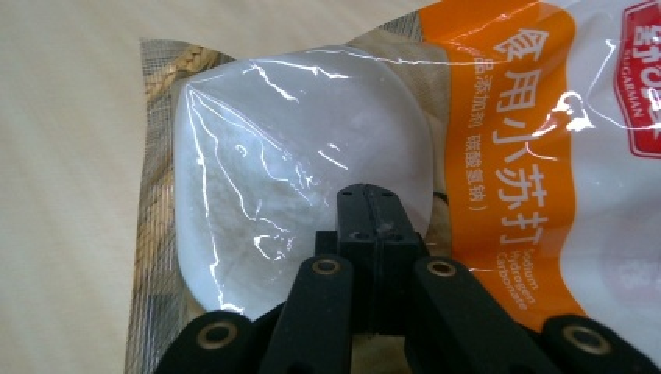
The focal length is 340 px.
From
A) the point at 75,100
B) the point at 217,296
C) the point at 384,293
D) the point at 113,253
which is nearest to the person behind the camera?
the point at 384,293

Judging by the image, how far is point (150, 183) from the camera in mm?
127

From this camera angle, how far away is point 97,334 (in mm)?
118

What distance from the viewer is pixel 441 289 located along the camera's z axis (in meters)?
0.064

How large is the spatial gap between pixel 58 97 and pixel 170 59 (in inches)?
2.07

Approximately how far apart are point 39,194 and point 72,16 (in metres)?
0.092

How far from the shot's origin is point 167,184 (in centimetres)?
12.1

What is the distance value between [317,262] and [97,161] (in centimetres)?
11.8

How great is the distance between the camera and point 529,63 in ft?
0.430

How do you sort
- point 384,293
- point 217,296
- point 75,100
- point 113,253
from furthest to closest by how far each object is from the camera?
point 75,100, point 113,253, point 217,296, point 384,293

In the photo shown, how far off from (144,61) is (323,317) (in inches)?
5.96

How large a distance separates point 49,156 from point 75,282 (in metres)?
0.057

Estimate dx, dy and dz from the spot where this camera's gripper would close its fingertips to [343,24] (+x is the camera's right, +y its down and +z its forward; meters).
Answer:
(-0.002, -0.085, 0.044)

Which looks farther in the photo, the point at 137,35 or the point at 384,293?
the point at 137,35

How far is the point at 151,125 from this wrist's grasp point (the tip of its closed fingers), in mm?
97

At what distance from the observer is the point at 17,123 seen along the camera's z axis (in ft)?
0.482

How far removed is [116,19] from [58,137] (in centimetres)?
6.5

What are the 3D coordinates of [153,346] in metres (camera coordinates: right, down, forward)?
(-0.058, 0.052, 0.110)

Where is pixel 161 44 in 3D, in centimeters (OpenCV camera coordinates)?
(-7.8, -6.7, 15.7)

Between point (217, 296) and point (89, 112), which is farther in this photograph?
point (89, 112)

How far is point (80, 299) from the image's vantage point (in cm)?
12.2

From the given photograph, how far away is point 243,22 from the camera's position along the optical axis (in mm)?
159

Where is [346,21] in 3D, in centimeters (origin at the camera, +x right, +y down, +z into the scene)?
(0.8, -7.8, 15.7)

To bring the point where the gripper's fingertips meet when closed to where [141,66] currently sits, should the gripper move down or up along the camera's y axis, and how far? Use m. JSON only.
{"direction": "up", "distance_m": 0.064}

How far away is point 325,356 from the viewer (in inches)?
1.94

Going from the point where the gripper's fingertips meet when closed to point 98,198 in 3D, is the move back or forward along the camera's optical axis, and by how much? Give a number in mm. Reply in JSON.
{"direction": "forward", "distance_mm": 22}
